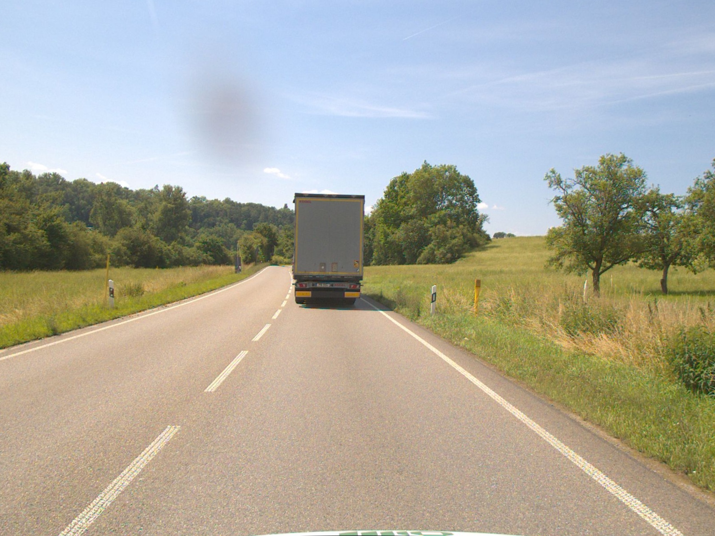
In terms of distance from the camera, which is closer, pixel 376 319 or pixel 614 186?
pixel 376 319

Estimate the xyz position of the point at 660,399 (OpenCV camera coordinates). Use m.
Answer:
(3.12, 1.28, 7.44)

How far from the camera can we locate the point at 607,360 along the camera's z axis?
36.6ft

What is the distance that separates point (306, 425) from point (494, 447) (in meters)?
1.80

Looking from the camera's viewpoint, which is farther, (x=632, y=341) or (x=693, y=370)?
(x=632, y=341)

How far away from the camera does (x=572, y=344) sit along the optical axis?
40.2 ft

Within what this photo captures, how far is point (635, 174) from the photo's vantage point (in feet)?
96.7

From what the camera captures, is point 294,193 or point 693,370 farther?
point 294,193

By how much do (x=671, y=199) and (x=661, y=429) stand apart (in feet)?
113

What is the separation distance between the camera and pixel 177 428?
22.2 feet

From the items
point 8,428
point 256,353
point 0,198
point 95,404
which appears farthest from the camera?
point 0,198

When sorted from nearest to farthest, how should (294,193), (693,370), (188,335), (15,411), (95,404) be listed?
(15,411) → (95,404) → (693,370) → (188,335) → (294,193)

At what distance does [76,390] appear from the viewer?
865cm

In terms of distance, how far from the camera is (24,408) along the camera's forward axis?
7.64 metres

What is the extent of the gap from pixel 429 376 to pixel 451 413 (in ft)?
8.40

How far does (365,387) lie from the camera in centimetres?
916

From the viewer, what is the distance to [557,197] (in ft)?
105

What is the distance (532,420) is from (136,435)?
150 inches

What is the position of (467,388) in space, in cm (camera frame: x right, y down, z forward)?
(140, 146, 921)

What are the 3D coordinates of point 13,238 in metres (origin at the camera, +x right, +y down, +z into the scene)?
(-32.03, -2.63, 67.08)

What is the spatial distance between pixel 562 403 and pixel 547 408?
1.66 ft

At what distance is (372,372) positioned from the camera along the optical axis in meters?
10.4

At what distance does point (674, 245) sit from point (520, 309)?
19.0m
